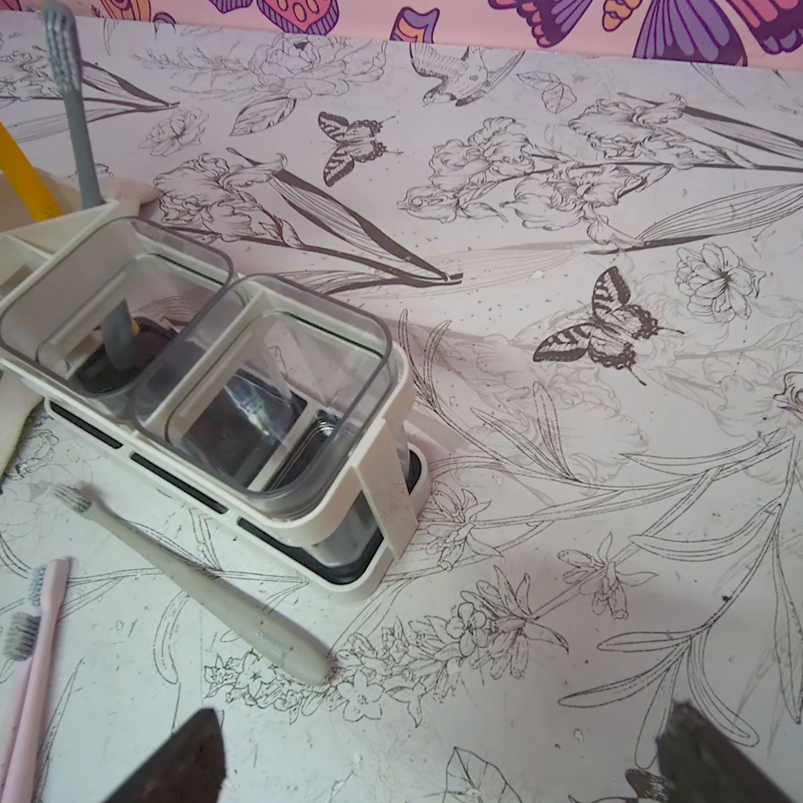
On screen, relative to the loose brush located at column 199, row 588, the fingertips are lower.
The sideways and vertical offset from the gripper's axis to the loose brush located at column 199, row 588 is 0.12 m to the left and 0.08 m down.
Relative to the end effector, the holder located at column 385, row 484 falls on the left.
